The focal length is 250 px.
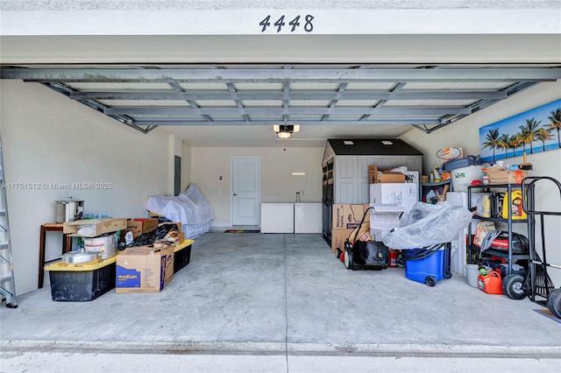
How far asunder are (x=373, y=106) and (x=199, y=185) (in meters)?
5.69

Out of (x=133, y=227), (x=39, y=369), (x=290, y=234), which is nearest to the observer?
(x=39, y=369)

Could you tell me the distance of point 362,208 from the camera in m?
4.93

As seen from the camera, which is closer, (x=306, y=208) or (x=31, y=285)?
(x=31, y=285)

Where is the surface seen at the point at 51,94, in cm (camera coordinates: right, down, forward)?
(-279, -113, 305)

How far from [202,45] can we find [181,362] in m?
2.34

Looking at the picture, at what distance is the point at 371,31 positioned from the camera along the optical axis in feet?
5.60

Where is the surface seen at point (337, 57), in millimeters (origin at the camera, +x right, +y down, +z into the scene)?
(477, -1074, 2078)

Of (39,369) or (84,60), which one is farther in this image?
(84,60)

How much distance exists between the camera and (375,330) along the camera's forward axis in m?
2.04

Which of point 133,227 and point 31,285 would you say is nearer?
point 31,285

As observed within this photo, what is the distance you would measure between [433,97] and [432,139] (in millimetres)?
2077

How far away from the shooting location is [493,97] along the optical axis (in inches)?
123

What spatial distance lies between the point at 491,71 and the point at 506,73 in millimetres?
164

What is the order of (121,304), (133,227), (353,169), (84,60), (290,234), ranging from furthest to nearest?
(290,234)
(353,169)
(133,227)
(121,304)
(84,60)

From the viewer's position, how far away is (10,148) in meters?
2.63

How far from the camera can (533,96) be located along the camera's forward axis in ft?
9.53

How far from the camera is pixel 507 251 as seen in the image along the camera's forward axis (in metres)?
2.77

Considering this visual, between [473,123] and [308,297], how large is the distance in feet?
11.9

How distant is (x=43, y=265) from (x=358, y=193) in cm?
501

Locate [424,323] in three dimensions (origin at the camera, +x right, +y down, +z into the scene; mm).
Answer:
(1233, 1173, 2141)

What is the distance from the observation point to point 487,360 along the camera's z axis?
173 cm

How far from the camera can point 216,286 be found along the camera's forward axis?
301 cm
